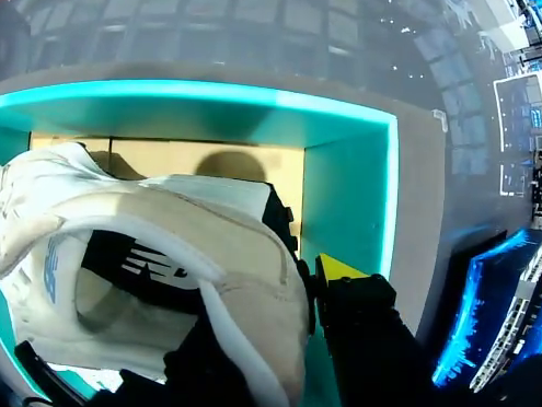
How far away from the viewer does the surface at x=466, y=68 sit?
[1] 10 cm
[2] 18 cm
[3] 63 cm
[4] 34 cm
[4] 34 cm
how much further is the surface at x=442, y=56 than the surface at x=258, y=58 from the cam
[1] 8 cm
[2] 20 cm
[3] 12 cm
[1] 8 cm
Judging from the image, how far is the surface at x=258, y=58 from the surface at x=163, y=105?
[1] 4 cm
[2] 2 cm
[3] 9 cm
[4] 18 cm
[4] 18 cm
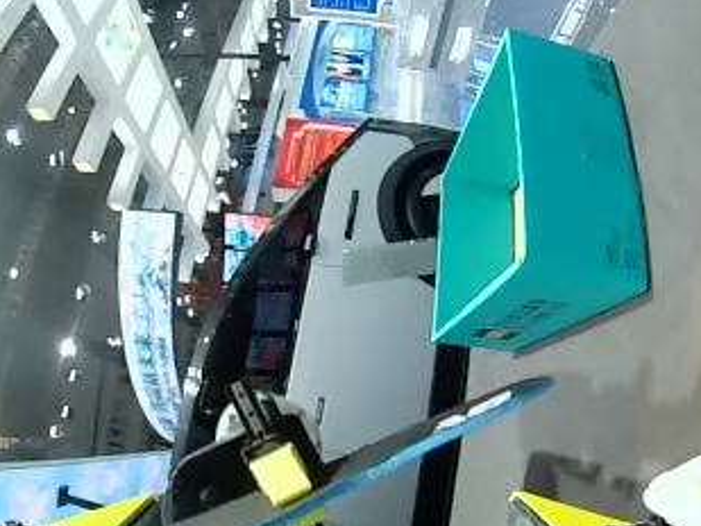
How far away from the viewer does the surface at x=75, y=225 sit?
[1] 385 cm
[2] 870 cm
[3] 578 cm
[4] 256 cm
[3] 578 cm
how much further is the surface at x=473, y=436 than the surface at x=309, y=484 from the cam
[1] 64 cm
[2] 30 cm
[1] 64 cm
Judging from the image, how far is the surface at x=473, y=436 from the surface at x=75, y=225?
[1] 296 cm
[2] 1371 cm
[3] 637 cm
[3] 637 cm
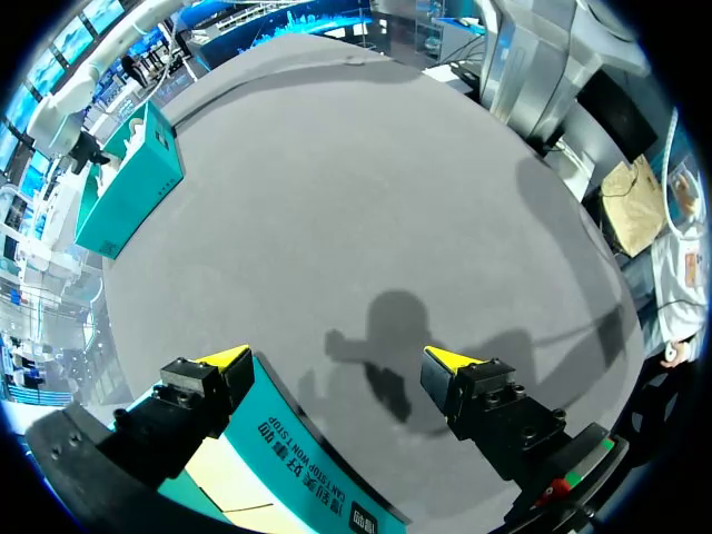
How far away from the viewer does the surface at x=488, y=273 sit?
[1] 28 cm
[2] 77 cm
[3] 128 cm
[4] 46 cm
[1] 28 cm
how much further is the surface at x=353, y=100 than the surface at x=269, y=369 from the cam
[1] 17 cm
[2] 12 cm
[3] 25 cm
[2] 12 cm
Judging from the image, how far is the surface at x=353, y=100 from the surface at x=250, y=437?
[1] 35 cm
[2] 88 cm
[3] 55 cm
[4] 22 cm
[3] 55 cm
